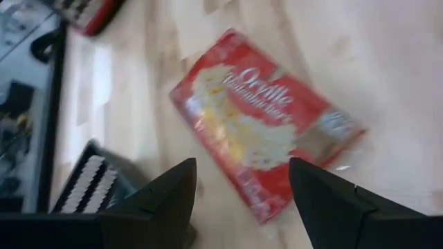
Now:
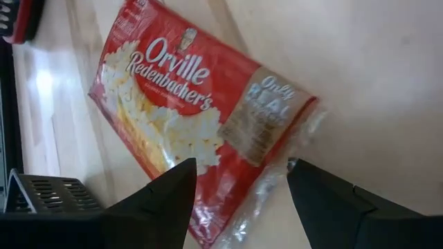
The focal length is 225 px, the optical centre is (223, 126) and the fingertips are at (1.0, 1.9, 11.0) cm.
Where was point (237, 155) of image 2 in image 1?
[305, 158]
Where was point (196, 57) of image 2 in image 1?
[283, 88]
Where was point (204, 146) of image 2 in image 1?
[279, 148]
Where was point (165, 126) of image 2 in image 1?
[248, 130]
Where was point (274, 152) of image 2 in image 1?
[330, 160]
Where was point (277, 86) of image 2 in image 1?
[342, 119]
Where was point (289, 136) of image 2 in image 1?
[343, 151]
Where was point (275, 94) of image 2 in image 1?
[340, 123]
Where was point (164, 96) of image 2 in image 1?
[251, 109]
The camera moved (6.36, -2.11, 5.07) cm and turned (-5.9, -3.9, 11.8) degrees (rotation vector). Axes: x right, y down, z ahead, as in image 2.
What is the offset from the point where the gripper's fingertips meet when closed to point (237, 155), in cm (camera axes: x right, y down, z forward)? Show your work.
Match in image 1: (305, 158)
Lens distortion: small
Corrected for the turn = (305, 158) rotated by (5.9, 3.9, -11.8) degrees = (325, 116)
Parallax in x = 325 - 237 = 88 px
Pixels from centre = 325 - 223 = 102 px
Depth = (focal length * move right - pixels from centre * move ahead) / parallax = (225 * 6.36 - 102 * 5.07) / 88 = (1431 - 517.14) / 88 = 913.86 / 88 = 10.4 cm
Right of the camera = (x - centre x) * depth / focal length = (237 - 223) * 10.4 / 225 = 0.6 cm
Down from the camera = (y - centre y) * depth / focal length = (155 - 126) * 10.4 / 225 = 1.3 cm
Offset = (right, down, depth) - fingertips = (0.6, 1.3, 10.4) - (1.0, 1.9, 11.0) = (-0.4, -0.6, -0.6) cm
Would closing now pinch that exact spot? yes
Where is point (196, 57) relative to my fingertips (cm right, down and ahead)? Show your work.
Match in image 1: (283, 88)
Lens distortion: small
Corrected for the turn = (283, 88) rotated by (5.9, 3.9, -11.8) degrees = (289, 49)
Parallax in x = 289 - 196 = 93 px
Pixels from centre = 289 - 223 = 66 px
Depth = (focal length * move right - pixels from centre * move ahead) / parallax = (225 * 6.36 - 66 * 5.07) / 93 = (1431 - 334.62) / 93 = 1096.38 / 93 = 11.8 cm
Right of the camera = (x - centre x) * depth / focal length = (196 - 223) * 11.8 / 225 = -1.4 cm
Down from the camera = (y - centre y) * depth / focal length = (57 - 126) * 11.8 / 225 = -3.6 cm
Offset = (right, down, depth) - fingertips = (-1.4, -3.6, 11.8) - (1.0, 1.9, 11.0) = (-2.4, -5.5, 0.8) cm
Would closing now pinch that exact spot? no
